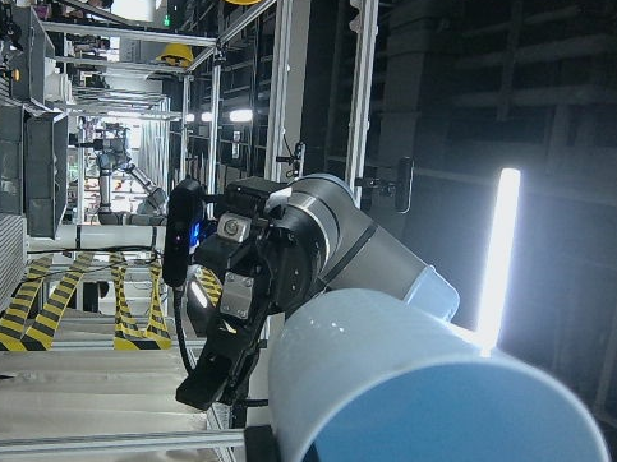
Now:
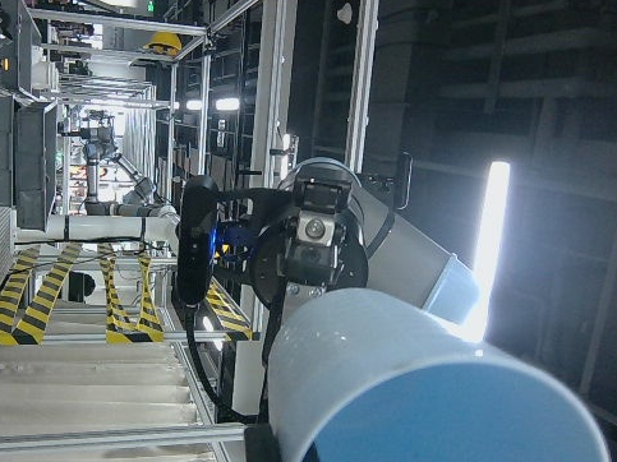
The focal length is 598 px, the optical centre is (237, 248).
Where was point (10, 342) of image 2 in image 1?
[19, 348]
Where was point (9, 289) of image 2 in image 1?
[20, 296]
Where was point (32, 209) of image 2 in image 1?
[42, 217]
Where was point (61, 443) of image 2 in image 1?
[65, 447]
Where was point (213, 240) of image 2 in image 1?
moved
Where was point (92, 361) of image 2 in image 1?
[103, 370]
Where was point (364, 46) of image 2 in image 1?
[365, 51]
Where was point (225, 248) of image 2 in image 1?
moved
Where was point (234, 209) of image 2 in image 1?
moved
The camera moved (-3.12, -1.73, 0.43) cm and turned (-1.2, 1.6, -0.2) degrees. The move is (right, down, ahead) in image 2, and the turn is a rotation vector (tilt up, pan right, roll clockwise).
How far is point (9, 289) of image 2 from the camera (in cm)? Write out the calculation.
Match in image 1: (20, 296)
Lens distortion: small
Without the rotation = (20, 296) rotated by (1.2, -1.6, 0.2) degrees = (1, 283)
Shift in x = 1 - 9 = -8 px, too small to triangulate
Depth by eye ≈ 224.4 cm
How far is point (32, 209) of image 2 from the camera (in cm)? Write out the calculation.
Match in image 1: (42, 217)
Lens distortion: small
Without the rotation = (42, 217) rotated by (1.2, -1.6, 0.2) degrees = (23, 203)
Shift in x = 23 - 32 = -9 px, too small to triangulate
Depth by eye ≈ 192.8 cm
